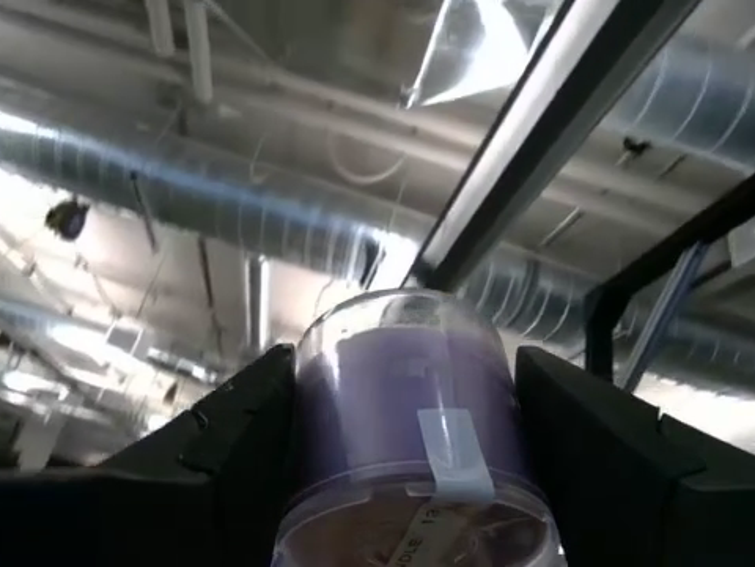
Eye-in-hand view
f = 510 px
(1) How far is the fingertip position from the purple jar?
Solution: 1.4 inches
